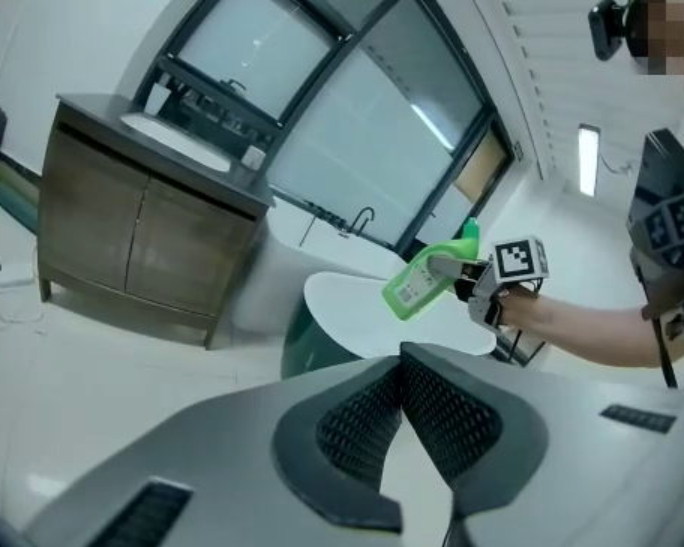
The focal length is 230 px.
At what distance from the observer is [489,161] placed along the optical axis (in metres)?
2.147

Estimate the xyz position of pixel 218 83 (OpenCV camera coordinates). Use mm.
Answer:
(-804, -1057, 1029)

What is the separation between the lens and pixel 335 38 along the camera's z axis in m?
1.029

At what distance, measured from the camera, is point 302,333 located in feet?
2.782

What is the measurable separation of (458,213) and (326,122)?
6.320ft

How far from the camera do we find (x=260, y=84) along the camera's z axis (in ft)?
3.701

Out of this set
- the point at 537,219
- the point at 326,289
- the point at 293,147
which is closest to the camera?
the point at 326,289

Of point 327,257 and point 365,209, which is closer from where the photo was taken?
point 327,257

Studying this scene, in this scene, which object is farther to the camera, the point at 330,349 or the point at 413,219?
the point at 413,219

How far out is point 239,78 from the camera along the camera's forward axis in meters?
1.070

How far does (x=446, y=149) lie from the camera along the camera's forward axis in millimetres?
1884

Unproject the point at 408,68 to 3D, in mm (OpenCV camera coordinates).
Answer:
(446, -1632, 1302)

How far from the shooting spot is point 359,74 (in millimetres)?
1251

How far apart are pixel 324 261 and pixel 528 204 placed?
313.5cm

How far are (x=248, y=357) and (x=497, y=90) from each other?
2.938m

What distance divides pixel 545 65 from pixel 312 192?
2.375 metres

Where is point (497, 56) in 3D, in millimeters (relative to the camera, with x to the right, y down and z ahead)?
(1208, -1827, 1061)

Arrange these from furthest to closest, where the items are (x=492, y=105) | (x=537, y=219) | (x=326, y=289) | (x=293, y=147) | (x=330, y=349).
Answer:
(x=537, y=219), (x=492, y=105), (x=293, y=147), (x=326, y=289), (x=330, y=349)

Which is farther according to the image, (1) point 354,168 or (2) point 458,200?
(2) point 458,200

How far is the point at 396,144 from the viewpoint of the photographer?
5.565 ft

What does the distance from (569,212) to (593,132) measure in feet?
5.871

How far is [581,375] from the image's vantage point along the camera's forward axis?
68.21 inches

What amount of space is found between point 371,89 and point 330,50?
41.9cm
